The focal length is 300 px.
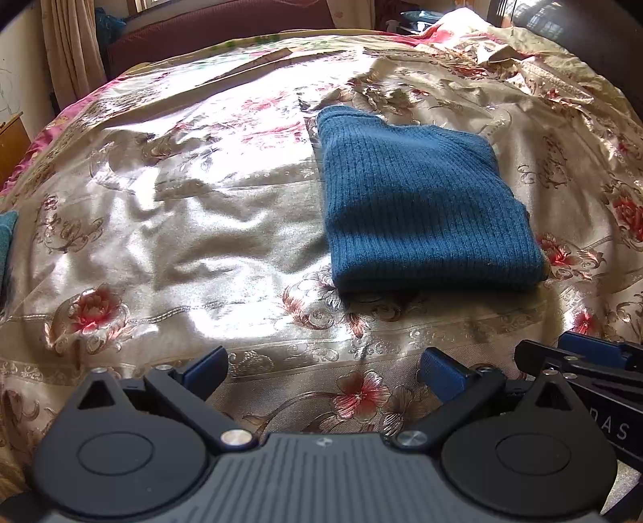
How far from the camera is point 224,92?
49.7cm

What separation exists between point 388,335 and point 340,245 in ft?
0.235

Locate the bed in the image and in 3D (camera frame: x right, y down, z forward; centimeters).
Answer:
[201, 225], at (-11.5, -5.1, 26.3)

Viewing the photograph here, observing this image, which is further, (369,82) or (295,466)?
(369,82)

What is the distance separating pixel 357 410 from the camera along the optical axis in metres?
0.145

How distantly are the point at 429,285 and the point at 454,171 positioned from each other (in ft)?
0.358

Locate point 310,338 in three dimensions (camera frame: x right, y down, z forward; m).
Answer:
(-0.008, 0.034, 0.173)

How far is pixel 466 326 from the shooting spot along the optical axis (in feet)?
0.582

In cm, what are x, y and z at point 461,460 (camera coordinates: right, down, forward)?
(2.8, 3.7, 4.9)

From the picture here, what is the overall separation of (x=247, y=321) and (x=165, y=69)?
120.7 centimetres

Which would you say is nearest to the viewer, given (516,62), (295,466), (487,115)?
(295,466)

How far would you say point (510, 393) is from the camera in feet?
0.255

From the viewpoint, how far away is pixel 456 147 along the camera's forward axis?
0.826 feet

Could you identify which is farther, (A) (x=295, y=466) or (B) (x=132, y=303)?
(B) (x=132, y=303)

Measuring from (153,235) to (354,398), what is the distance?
0.239 metres

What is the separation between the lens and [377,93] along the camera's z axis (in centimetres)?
41.6

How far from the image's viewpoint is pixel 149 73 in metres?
0.829

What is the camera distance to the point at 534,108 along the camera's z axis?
0.394 metres
